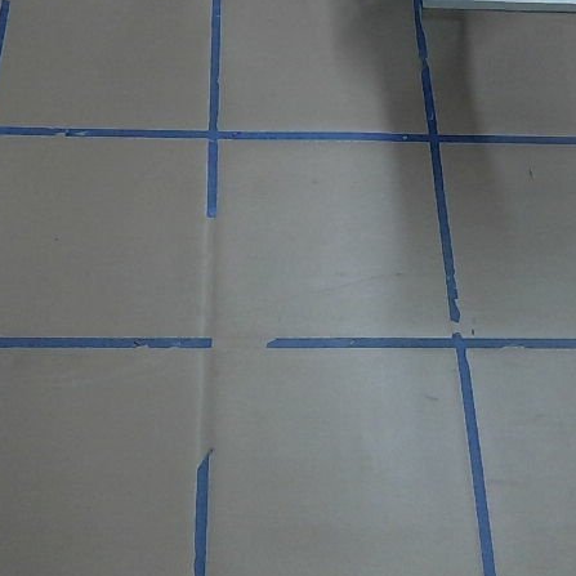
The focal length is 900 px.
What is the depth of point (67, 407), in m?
0.81
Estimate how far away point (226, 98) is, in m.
0.99
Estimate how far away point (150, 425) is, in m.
0.81
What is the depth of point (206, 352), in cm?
84.7
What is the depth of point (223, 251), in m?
0.90
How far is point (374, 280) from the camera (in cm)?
89.1
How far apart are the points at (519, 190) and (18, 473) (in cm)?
56.9
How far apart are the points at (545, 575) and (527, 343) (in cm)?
21.0
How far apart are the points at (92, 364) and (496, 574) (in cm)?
40.2
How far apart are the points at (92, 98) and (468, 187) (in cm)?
42.0
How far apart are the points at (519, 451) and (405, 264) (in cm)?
20.8
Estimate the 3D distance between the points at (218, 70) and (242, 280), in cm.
26.2
